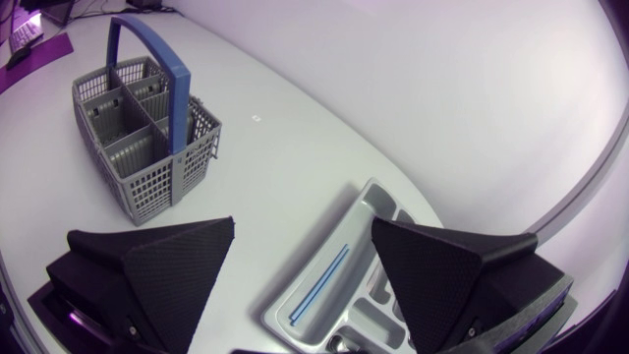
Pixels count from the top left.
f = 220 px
the thin blue stick located at (321, 283) depth: 309 millimetres.
estimated depth of the blue-handled cutlery basket located at (147, 156): 238 millimetres.
farthest of the point at (466, 11) and the point at (481, 216): The point at (481, 216).
the point at (171, 54) compared to the point at (207, 242), nearer: The point at (207, 242).
deeper object, the point at (205, 12) vs the point at (180, 229): The point at (205, 12).
camera-to-point at (263, 230) distance: 332 millimetres.
the blue-handled cutlery basket located at (147, 156) to the thin blue stick located at (321, 283) straight line: 308 millimetres.
